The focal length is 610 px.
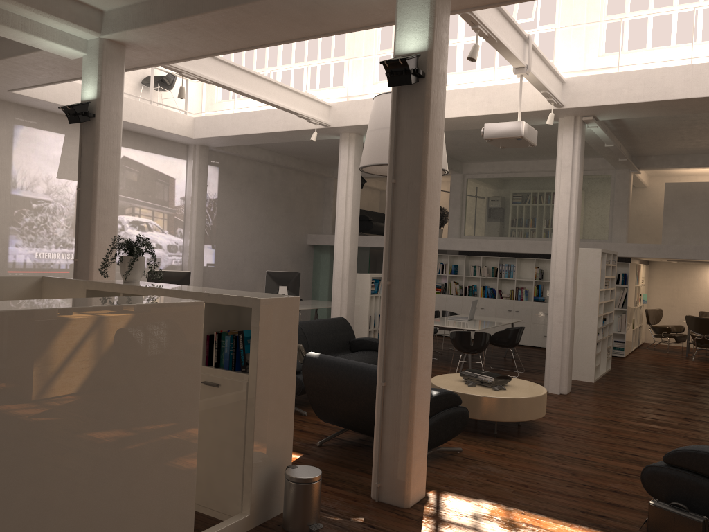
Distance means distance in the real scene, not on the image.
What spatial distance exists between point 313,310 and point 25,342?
17805 millimetres

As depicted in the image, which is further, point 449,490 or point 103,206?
point 103,206

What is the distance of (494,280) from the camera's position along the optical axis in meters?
18.2

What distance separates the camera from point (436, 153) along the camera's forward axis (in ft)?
18.9

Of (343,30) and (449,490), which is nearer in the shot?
(449,490)

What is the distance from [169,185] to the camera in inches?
616

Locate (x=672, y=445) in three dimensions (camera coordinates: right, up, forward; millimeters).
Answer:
(4235, -2382, 8173)

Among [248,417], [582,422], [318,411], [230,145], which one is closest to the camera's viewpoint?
[248,417]

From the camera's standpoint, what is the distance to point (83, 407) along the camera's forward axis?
3.69 meters

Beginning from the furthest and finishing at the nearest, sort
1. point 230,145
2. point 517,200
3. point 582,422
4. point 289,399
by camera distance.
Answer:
1. point 517,200
2. point 230,145
3. point 582,422
4. point 289,399

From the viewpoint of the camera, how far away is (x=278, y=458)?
5345 millimetres

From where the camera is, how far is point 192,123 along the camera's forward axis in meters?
14.9

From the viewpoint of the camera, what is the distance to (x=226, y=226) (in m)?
17.5

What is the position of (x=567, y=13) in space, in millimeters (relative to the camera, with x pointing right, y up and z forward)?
(3975, 4712, 11464)

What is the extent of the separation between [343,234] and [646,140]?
7432mm

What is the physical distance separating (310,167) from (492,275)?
271 inches

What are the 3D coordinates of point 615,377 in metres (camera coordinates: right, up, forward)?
(5.56, -2.38, 13.05)

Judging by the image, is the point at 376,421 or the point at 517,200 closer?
the point at 376,421

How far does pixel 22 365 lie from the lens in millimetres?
3356

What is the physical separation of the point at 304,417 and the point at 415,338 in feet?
11.8

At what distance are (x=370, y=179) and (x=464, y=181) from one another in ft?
17.6

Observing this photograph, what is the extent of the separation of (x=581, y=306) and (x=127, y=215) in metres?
10.4

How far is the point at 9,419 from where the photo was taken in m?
3.31
